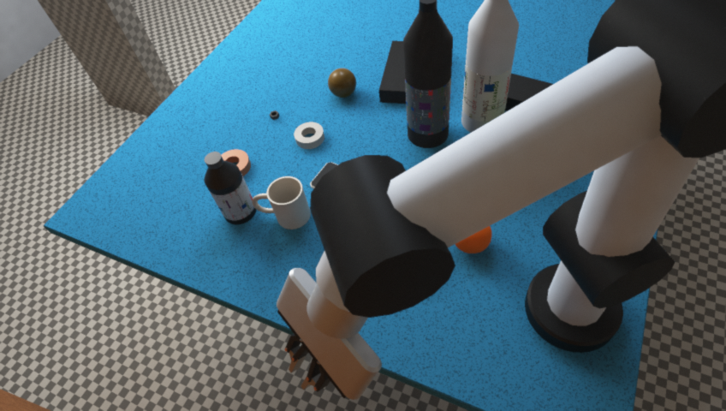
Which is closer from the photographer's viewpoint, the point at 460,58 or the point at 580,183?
the point at 580,183

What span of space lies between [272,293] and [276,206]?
0.155 meters

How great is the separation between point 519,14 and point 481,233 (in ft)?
2.444

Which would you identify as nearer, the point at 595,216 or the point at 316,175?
the point at 595,216

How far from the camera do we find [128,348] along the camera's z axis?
148.4cm

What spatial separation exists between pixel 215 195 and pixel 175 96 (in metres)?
0.466

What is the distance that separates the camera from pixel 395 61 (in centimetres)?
115.4

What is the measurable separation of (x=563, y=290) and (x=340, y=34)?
0.914 metres

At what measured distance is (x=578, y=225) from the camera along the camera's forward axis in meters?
0.595

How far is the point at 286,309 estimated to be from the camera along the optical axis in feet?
1.911

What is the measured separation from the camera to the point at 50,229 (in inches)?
39.48

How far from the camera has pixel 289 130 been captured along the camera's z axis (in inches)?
43.40

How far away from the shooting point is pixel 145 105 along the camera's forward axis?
2.070m

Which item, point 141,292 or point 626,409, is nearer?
point 626,409

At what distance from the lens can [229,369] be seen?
1.410m

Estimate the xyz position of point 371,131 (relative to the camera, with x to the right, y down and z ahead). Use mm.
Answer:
(18, -163, 1073)

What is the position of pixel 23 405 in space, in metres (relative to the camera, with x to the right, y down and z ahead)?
(-0.676, 0.398, 0.969)
